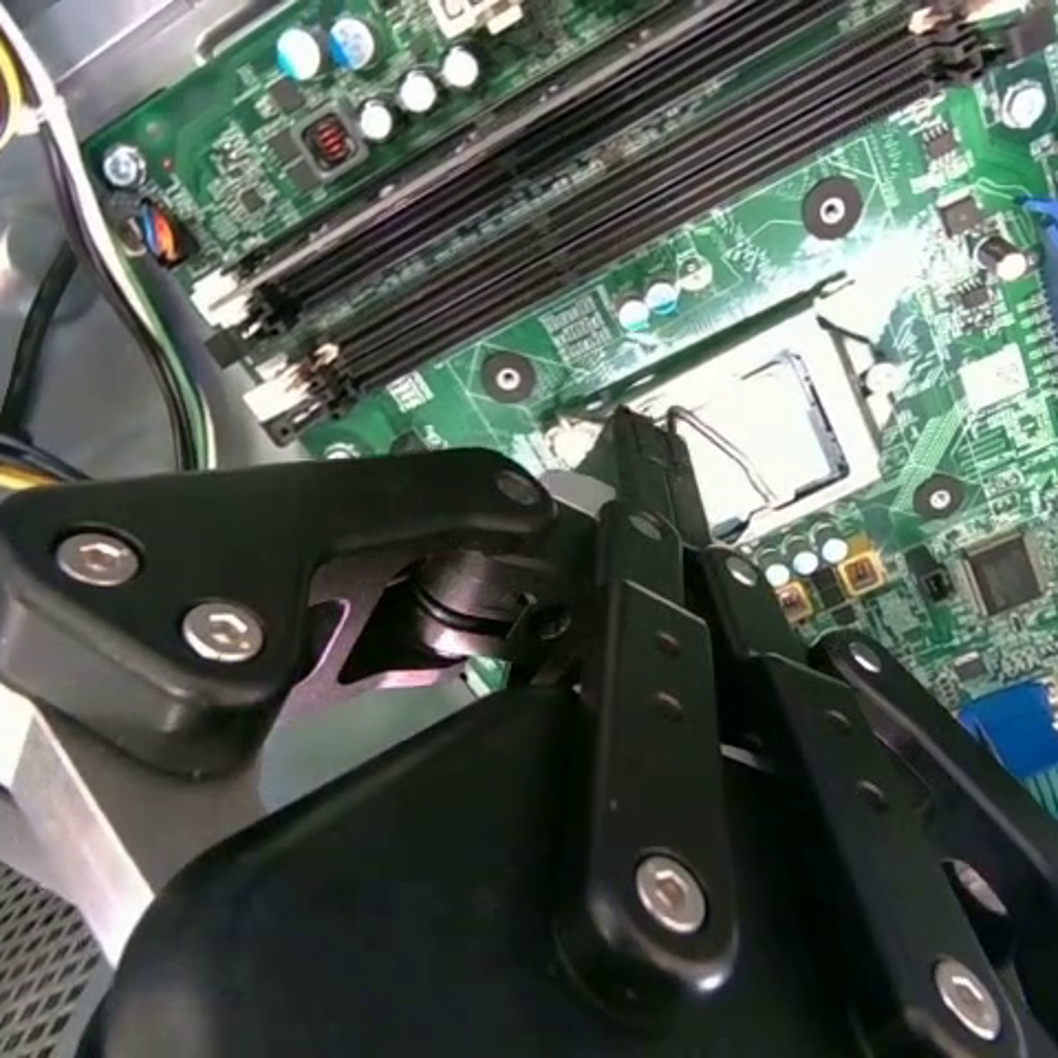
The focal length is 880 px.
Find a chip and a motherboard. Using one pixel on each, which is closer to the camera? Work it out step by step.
Chip: at (1006, 578), depth ≈ 21.9 cm
Motherboard: at (816, 232), depth ≈ 17.8 cm
Depths: 17.8 < 21.9
Closer to the camera: motherboard
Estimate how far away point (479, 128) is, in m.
0.157
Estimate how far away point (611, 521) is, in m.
0.121
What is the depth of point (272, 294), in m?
0.170
